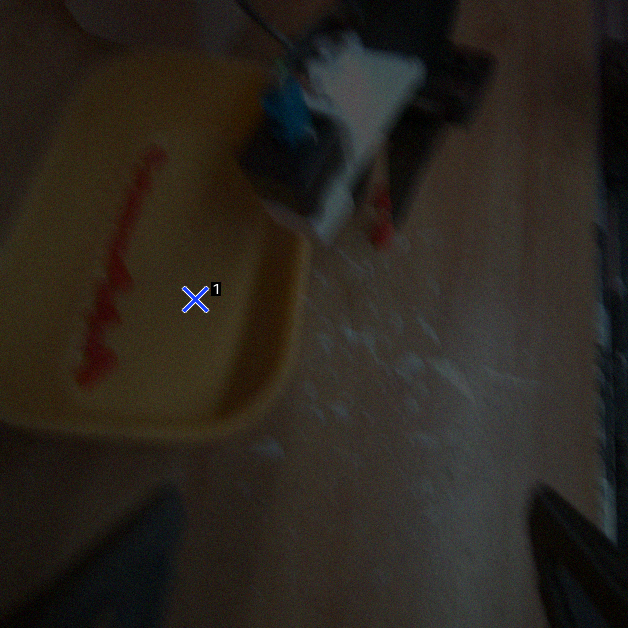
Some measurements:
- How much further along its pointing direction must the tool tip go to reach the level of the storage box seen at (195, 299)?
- 16.9 cm
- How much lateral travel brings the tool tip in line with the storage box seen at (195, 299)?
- left: 11.2 cm
